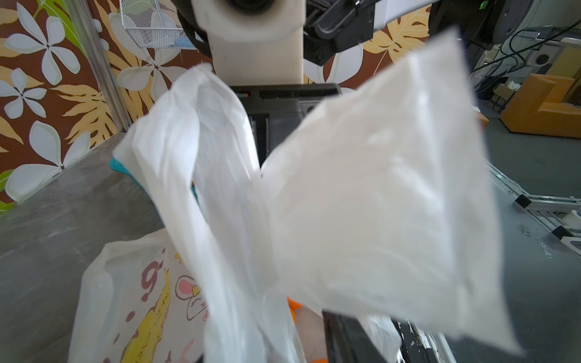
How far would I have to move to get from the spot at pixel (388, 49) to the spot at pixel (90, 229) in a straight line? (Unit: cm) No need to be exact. 79 centimeters.
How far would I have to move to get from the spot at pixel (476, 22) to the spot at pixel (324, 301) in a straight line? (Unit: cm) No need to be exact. 38 centimeters.
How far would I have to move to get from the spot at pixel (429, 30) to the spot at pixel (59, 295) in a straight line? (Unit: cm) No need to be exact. 67 centimeters.
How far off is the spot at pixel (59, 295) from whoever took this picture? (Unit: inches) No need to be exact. 12 inches.
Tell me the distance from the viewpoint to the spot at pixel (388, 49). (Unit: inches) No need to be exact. 22 inches.
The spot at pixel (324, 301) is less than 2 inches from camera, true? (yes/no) No.
